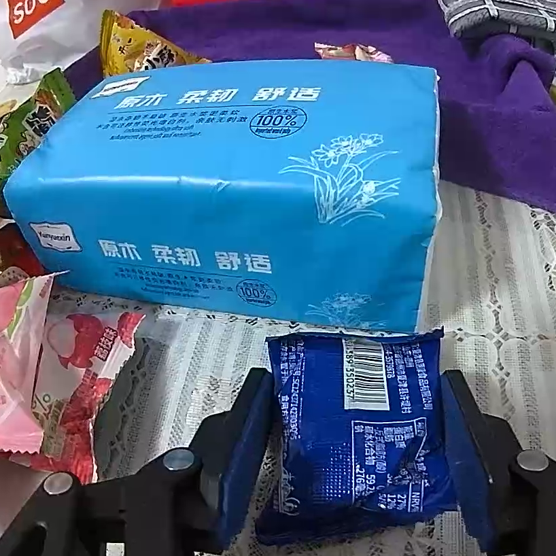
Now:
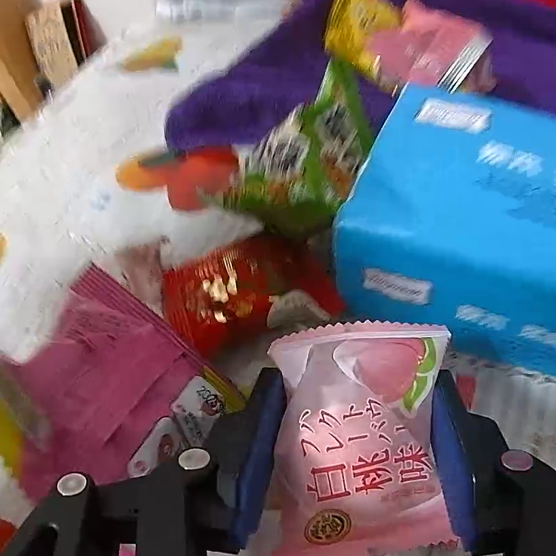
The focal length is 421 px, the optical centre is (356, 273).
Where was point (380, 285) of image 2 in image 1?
[48, 240]
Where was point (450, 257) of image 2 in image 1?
[62, 189]
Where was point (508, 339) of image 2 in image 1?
[154, 270]
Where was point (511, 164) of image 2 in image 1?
[142, 104]
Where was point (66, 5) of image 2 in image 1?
out of view
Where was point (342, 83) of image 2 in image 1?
[49, 88]
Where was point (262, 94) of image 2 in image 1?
hidden
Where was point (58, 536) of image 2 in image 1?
on the gripper
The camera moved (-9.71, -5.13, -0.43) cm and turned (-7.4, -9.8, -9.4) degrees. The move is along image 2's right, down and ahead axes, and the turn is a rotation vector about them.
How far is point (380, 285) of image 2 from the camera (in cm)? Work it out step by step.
In image 1: (48, 240)
Lens distortion: too large to triangulate
Depth by eye ~ 14.5 cm
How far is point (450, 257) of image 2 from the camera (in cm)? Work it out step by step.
In image 1: (62, 189)
Lens distortion: too large to triangulate
Depth by eye ~ 12.3 cm
